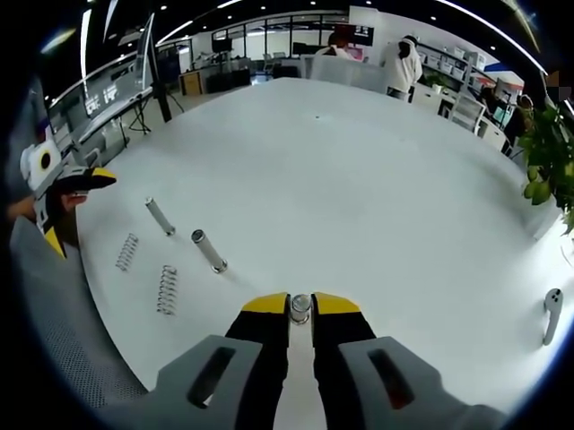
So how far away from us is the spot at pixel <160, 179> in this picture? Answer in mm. 283 millimeters
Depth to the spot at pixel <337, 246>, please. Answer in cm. 19.7 centimeters
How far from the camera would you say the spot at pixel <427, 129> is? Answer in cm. 47.6 centimeters
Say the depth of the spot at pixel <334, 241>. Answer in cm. 20.2 centimeters
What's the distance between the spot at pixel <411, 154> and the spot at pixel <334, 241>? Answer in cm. 29.6 centimeters
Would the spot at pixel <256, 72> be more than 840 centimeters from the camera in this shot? no
